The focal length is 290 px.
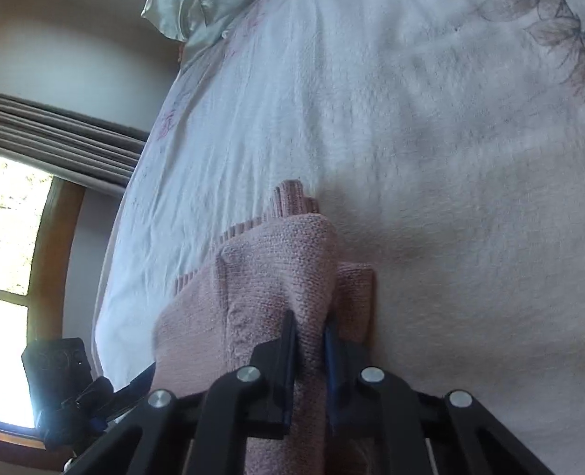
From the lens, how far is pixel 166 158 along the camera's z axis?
18.41 inches

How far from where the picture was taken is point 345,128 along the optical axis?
15.1cm

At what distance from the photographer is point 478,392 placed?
0.073 metres

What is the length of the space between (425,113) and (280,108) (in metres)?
0.137

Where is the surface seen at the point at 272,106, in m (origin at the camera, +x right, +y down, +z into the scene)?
(-0.018, -0.115, 0.231)

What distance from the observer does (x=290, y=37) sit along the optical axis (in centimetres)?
24.4

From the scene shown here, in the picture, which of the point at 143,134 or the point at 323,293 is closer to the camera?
the point at 323,293

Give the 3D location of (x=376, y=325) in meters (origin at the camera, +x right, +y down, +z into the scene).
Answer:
(0.035, 0.037, 0.113)

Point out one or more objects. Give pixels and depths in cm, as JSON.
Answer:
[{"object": "pink sweater", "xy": [270, 271], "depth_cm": 11.9}]

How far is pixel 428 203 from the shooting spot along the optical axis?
10.7 centimetres

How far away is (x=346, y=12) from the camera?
0.615ft

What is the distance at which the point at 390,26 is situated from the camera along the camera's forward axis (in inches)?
5.82

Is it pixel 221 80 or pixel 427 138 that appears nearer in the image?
pixel 427 138

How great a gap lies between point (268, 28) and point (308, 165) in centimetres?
26.5

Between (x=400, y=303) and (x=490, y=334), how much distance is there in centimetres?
3.9

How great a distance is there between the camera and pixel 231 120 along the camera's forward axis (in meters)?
0.302

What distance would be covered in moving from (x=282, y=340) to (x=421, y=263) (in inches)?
2.39

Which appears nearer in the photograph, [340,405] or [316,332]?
[340,405]
